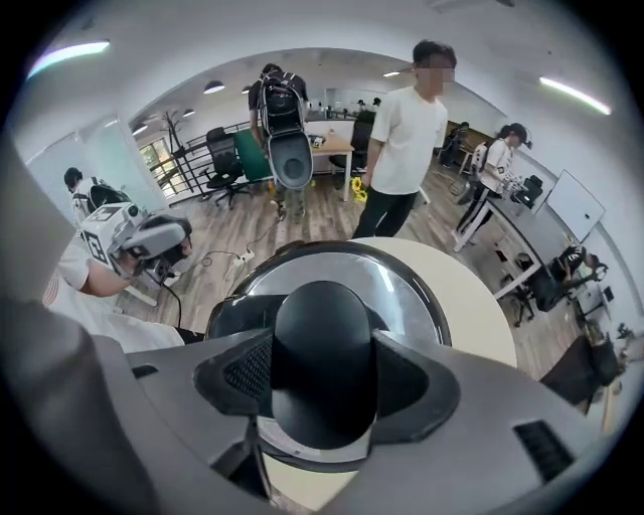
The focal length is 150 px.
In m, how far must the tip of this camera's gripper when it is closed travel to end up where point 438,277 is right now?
0.601

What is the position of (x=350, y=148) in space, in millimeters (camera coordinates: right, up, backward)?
(316, 1278, -1568)

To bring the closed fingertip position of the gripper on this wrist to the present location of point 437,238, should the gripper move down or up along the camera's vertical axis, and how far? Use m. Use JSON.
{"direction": "up", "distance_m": 0.267}

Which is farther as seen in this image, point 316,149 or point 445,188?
point 445,188

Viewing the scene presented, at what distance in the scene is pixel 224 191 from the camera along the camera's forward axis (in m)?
2.560

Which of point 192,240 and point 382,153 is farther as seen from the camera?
point 192,240

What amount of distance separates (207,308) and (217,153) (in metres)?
2.274

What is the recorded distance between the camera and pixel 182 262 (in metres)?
1.507

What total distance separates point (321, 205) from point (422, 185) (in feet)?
7.092

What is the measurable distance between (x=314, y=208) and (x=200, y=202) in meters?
2.337

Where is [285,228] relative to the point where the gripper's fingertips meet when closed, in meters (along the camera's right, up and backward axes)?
(-0.464, 0.382, -1.689)

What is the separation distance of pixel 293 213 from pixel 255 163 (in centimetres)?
152.6

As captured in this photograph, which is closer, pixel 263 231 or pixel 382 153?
pixel 382 153

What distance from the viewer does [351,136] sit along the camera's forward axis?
2.182m

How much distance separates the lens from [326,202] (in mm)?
2143

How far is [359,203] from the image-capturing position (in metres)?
2.114

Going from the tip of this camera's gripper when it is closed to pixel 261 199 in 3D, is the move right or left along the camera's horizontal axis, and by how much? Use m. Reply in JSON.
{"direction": "left", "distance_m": 1.001}

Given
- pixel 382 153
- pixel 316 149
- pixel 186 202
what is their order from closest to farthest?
pixel 382 153 < pixel 316 149 < pixel 186 202

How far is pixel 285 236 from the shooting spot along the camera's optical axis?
1709 millimetres

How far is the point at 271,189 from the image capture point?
2.324m

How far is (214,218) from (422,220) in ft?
9.994

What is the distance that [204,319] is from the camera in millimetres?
1107

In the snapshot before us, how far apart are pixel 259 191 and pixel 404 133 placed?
7.967 feet

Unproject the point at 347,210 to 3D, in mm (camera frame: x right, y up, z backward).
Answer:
(322, 617, -2011)

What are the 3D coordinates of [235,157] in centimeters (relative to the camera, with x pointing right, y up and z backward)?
(-137.0, 153.4, -192.2)

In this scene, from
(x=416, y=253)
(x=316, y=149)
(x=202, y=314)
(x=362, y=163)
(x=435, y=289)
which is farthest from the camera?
(x=362, y=163)

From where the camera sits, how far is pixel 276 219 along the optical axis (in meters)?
1.907
